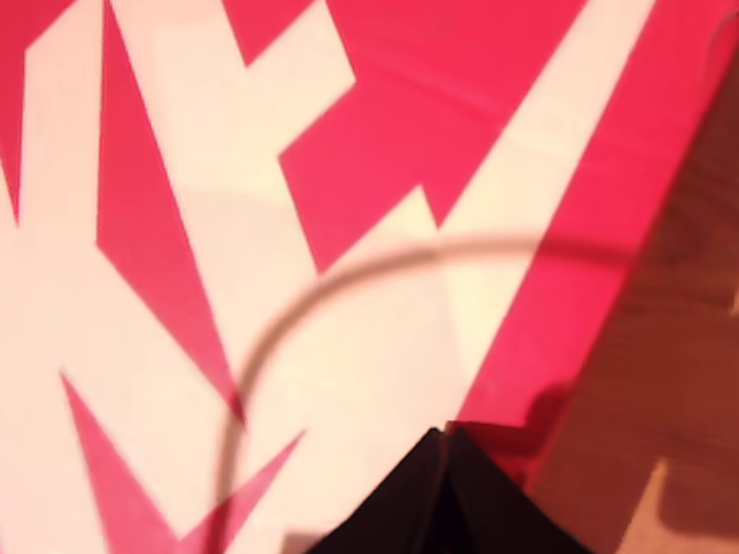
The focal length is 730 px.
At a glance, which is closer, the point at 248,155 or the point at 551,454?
the point at 248,155

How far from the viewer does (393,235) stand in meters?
0.146

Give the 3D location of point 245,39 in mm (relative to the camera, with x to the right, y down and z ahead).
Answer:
(-26, -50, 158)

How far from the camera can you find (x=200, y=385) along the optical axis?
6.08 inches

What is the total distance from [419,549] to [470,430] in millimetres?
51

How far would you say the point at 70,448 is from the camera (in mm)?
162

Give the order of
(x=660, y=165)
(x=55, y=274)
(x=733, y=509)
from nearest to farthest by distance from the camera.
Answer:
(x=660, y=165)
(x=55, y=274)
(x=733, y=509)

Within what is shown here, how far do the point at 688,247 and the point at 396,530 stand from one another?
17.3cm

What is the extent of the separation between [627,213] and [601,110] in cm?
2.1

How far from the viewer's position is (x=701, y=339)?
0.223m

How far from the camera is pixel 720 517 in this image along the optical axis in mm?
216

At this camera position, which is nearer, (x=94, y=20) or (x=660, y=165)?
(x=660, y=165)

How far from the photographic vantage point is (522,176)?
14.1 cm

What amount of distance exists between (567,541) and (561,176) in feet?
0.243

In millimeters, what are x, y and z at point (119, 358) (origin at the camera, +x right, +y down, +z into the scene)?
(-52, 17, 160)

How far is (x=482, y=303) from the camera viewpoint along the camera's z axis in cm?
14.1

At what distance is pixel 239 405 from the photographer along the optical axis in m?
0.152
